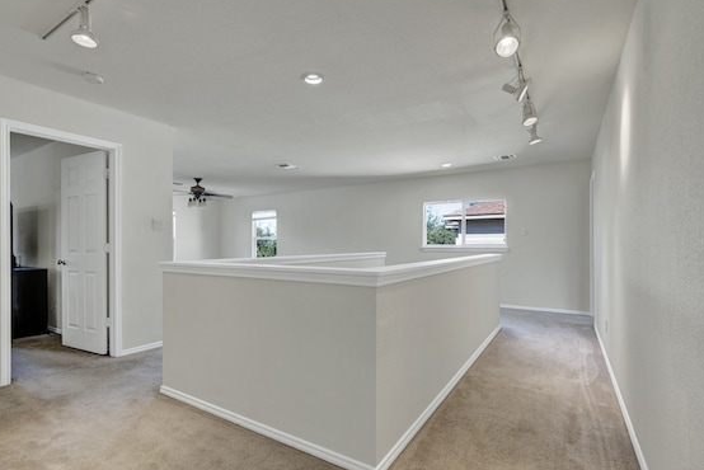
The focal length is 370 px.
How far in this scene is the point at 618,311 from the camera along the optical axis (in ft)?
8.98

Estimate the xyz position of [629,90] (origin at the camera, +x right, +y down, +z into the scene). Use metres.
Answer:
(1.65, -0.86, 2.22)

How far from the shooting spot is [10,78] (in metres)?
2.82

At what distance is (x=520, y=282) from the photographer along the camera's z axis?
6.29 metres

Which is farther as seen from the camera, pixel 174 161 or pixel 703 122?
pixel 174 161

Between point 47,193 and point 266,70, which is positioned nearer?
point 266,70

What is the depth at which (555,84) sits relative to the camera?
3003mm

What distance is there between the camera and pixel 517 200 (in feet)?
20.7

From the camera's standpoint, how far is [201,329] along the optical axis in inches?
98.3

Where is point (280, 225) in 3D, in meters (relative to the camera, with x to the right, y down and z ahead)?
(-1.83, -0.24, 9.28)

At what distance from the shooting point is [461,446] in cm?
208

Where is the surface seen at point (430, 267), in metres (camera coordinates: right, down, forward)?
(0.50, 0.21, 2.35)

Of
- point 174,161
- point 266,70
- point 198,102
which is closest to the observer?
point 266,70

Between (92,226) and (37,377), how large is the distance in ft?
4.81

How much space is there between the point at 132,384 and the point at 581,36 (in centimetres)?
404

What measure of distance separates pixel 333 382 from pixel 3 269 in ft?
9.34

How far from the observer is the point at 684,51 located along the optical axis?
124 centimetres

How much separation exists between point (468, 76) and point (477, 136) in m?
1.71

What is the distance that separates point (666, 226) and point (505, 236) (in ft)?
17.0

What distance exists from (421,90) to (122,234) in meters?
3.15

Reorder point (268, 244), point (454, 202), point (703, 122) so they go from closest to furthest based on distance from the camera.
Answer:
point (703, 122) → point (454, 202) → point (268, 244)

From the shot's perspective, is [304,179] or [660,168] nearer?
[660,168]

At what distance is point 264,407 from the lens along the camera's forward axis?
2.18 metres
